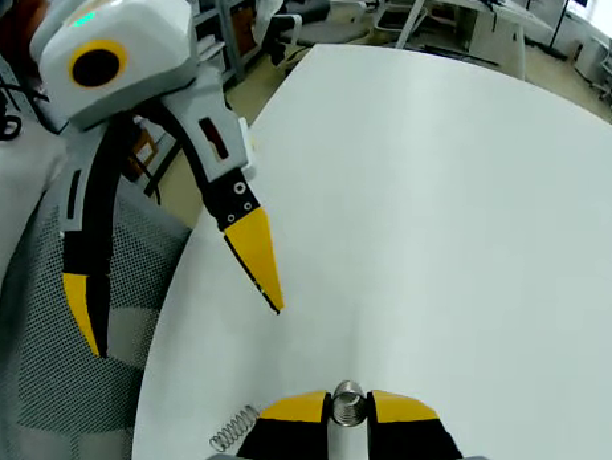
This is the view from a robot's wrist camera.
Query: Compared to pixel (527, 333), how much farther from the lens is pixel (342, 114)?
Result: Something like 19 cm.
Query: Work out whether pixel (534, 281) or pixel (212, 115) is the more distant one.
Result: The farther one is pixel (534, 281).
Query: Camera distance of pixel (278, 72)?
Result: 203 cm.
Query: How far away does pixel (546, 414) sit from the point where this was shot?
Result: That's 14 cm.
